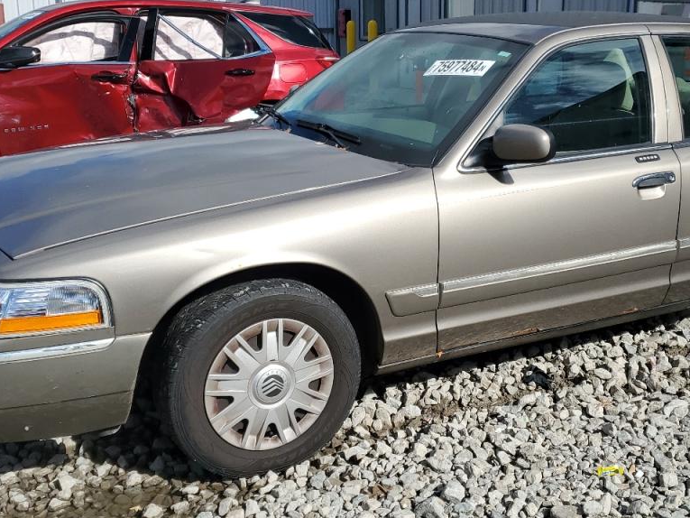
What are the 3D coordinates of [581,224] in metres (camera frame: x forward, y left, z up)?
(3.61, -0.98, 0.14)

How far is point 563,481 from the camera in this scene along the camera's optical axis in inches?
125

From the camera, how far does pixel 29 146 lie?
7.06m

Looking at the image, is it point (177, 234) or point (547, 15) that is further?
point (547, 15)

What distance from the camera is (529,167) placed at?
3.53 metres

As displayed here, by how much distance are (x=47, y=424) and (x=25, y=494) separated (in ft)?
1.46

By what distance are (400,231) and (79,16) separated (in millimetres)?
4871

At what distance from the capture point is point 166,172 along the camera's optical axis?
11.4ft

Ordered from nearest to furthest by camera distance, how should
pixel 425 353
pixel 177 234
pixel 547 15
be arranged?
pixel 177 234
pixel 425 353
pixel 547 15

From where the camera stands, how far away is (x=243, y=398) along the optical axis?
312 centimetres

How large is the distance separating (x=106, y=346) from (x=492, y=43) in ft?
6.86

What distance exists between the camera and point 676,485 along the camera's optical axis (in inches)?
123

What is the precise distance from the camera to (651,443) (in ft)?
11.3

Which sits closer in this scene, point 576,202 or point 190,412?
point 190,412

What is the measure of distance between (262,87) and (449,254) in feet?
14.7

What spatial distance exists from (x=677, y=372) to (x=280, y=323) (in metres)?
2.05

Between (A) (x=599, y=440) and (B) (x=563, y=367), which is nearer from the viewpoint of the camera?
(A) (x=599, y=440)

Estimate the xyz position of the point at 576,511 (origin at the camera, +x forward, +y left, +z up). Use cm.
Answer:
(298, -79, -86)

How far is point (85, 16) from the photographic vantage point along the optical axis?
7.17m

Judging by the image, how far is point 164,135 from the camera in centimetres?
415

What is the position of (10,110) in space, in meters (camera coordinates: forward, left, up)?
(6.97, 2.54, 1.13)

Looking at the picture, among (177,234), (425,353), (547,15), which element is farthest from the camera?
(547,15)

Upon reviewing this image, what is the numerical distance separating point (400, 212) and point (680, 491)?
1416 millimetres
